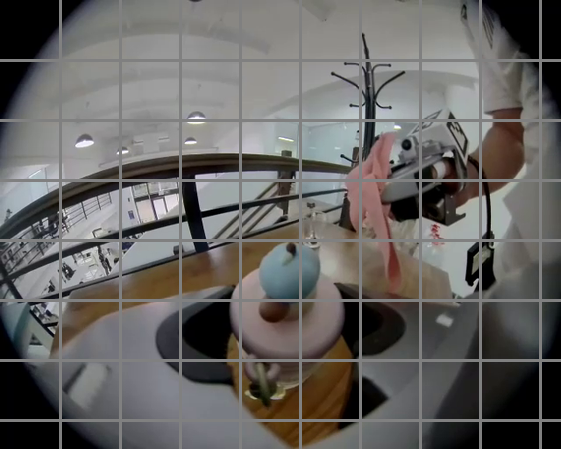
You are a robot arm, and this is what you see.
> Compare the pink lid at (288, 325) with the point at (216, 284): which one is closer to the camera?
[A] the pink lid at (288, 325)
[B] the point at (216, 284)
A
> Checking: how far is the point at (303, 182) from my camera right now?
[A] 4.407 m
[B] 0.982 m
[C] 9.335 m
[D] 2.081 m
A
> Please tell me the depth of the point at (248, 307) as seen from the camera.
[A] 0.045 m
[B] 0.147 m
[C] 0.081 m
C
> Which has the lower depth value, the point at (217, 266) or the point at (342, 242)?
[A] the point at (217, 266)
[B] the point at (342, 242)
A
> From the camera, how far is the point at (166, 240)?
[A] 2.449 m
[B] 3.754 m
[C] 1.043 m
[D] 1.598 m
D
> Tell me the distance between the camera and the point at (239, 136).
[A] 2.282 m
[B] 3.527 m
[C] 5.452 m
B
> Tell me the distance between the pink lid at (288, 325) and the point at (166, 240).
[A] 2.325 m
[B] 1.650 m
A
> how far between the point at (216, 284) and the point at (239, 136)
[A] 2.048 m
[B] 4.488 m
B
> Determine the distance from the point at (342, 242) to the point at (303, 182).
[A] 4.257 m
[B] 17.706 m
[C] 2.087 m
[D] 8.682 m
A
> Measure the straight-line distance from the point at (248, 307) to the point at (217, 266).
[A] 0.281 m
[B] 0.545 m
A
